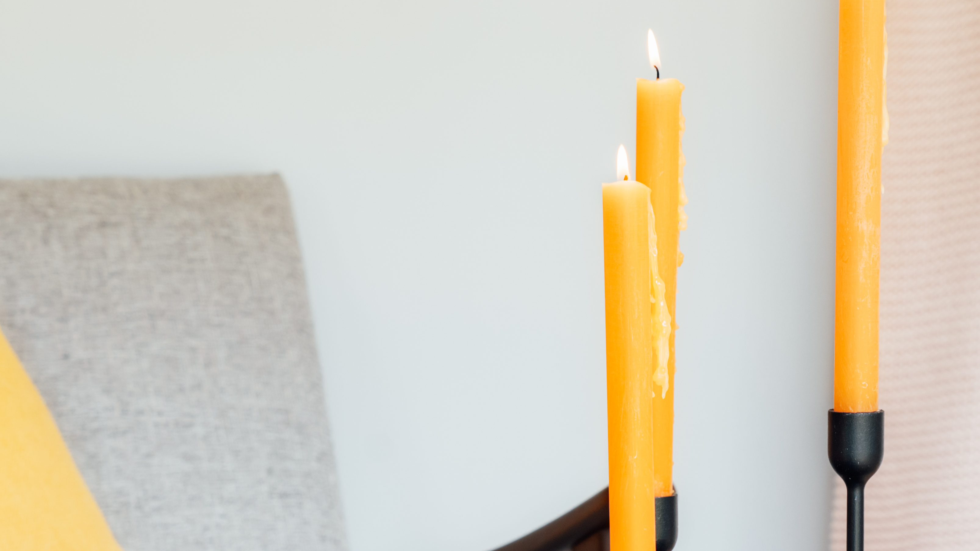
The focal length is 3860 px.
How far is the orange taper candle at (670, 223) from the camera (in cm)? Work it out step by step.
Edges: (653, 35), (664, 496)
True size ≈ 24.3 cm
Size in the image = √((664 − 653)² + (496 − 35)²) = 461 px
Distance from the camera = focal length × true size ÷ size in the image = 3860 × 24.3 ÷ 461 = 203.5 cm
